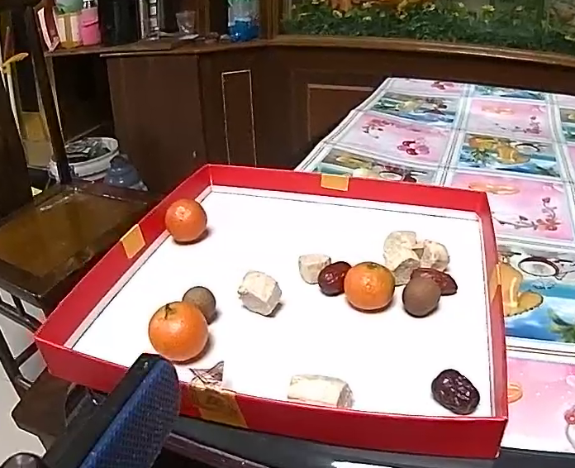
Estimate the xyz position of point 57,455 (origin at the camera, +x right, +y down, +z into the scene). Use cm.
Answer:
(-4.2, 3.8, 7.8)

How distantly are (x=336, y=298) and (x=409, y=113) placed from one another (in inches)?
19.12

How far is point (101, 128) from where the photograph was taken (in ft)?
7.266

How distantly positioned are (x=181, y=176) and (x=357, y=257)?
154.2 cm

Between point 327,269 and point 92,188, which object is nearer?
point 327,269

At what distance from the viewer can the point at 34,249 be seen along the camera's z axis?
0.983m

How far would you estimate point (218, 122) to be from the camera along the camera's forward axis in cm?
173.7

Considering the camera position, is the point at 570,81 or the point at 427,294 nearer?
the point at 427,294

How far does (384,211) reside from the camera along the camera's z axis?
448 millimetres

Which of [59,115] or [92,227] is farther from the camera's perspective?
[59,115]

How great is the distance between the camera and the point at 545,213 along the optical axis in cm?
45.3

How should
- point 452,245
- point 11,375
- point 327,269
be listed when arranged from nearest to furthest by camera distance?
point 327,269, point 452,245, point 11,375

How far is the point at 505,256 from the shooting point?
0.393 metres

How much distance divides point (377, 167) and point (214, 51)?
1.209 m

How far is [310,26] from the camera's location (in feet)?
5.369

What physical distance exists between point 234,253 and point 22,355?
44.72 inches

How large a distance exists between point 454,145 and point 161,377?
0.592 meters

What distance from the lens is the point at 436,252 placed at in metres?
0.350

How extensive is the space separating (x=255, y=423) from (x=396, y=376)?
8.4cm

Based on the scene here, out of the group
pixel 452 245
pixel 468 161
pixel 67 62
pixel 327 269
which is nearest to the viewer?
pixel 327 269

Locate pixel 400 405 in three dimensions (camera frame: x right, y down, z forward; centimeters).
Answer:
(5.7, 9.1, 25.4)

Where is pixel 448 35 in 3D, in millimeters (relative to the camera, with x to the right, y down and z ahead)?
(501, -641, 1497)

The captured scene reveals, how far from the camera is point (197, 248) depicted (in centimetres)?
40.3
